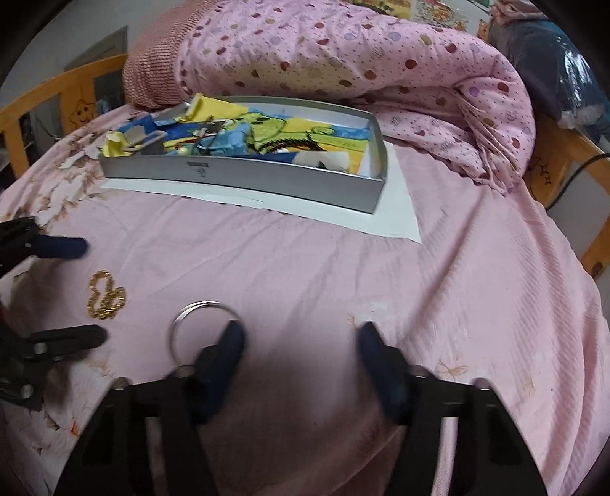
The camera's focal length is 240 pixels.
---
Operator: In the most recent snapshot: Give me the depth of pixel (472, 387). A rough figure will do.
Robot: Estimated at 62 millimetres.
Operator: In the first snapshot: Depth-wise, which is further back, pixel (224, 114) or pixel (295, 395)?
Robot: That would be pixel (224, 114).
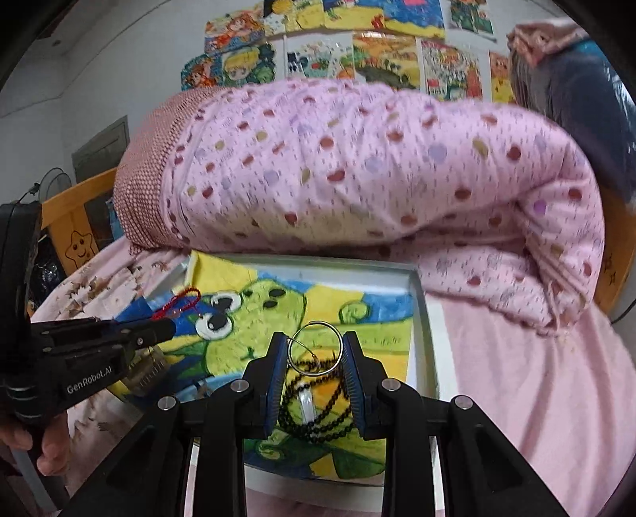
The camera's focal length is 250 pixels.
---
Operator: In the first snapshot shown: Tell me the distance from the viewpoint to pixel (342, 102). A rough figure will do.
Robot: The camera is 348 millimetres from pixel (342, 102).
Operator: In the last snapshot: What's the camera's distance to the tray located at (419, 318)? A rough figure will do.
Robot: 242 millimetres.
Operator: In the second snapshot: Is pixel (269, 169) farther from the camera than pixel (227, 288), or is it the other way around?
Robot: Pixel (227, 288) sits farther back.
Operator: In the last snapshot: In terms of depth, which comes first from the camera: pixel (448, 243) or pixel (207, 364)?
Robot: Should be pixel (207, 364).
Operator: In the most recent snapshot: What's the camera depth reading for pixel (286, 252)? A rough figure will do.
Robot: It's roughly 354 millimetres from the lens.
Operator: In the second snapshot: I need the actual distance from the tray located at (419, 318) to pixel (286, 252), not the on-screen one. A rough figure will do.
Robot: Roughly 206 millimetres in a straight line.
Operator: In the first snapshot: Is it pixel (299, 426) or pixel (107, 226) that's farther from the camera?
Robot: I think pixel (107, 226).
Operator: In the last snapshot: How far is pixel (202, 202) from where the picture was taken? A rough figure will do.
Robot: That's 316 millimetres.
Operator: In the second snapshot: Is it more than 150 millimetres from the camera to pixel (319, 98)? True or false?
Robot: True
